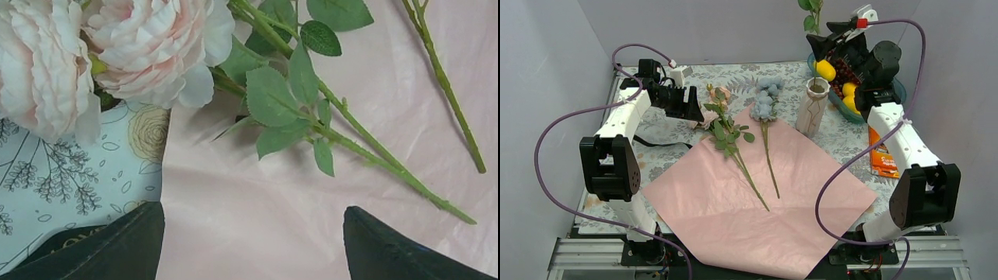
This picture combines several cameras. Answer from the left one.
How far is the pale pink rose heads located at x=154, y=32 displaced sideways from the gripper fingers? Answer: 43 mm left
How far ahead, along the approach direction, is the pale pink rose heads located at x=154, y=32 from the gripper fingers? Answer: 76 mm
